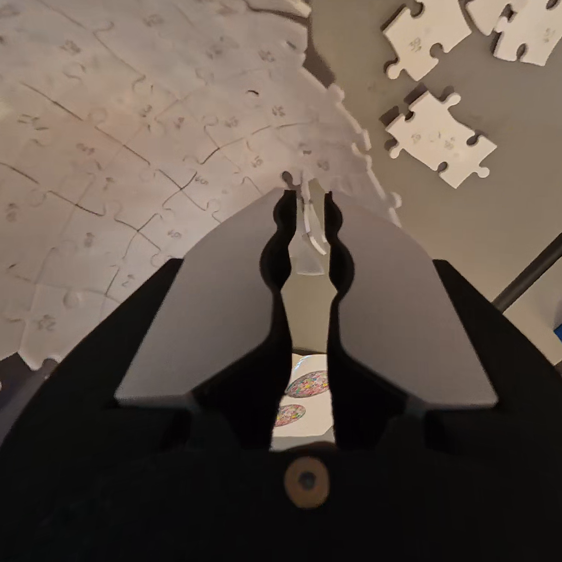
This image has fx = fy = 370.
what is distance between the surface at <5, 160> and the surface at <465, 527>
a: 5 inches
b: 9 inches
a
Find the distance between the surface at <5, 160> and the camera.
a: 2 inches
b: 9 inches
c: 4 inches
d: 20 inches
c
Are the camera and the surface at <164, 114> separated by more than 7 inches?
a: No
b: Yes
a
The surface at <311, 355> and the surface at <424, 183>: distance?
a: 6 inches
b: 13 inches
a
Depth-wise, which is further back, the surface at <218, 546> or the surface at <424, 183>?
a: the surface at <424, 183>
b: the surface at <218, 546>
a
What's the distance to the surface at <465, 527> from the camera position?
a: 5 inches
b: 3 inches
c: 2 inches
c
